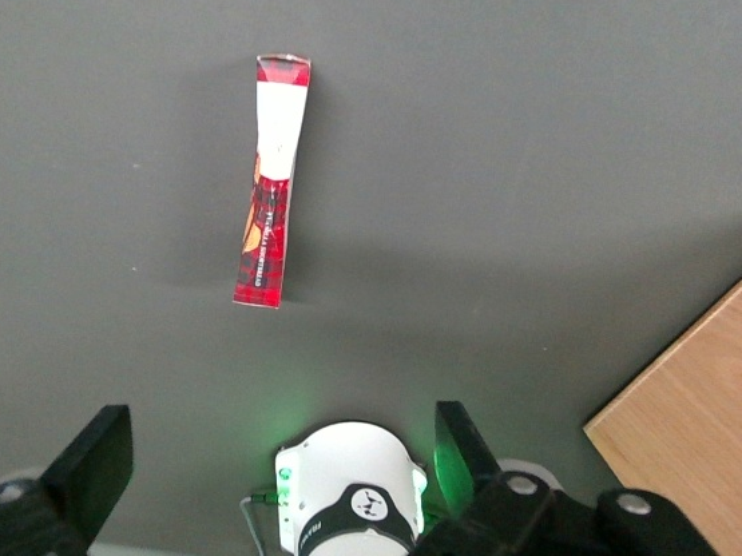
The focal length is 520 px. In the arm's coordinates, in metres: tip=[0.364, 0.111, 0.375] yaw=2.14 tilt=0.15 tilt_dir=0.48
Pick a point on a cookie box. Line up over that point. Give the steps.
Cookie box: at (270, 182)
Where the gripper would land: (308, 178)
Offset right in the picture ≈ -0.027 m
Offset up in the picture ≈ 0.017 m
Picture right, in the arm's axes = (cos(yaw), sin(yaw)) = (cos(2.14), sin(2.14)) = (-0.539, 0.842)
Picture up, in the arm's axes = (-sin(yaw), cos(yaw)) = (-0.842, -0.539)
Move = offset right * picture right + offset up * picture up = -0.027 * (-0.539, 0.842) + 0.017 * (-0.842, -0.539) = (0.000, -0.032) m
Goal = tip + move = (0.364, 0.111) + (0.000, -0.032) = (0.364, 0.079) m
Distance to move = sqrt(0.000^2 + (-0.032)^2) = 0.032 m
Lined up to begin with (within 0.02 m)? 0.032 >= 0.02, so no
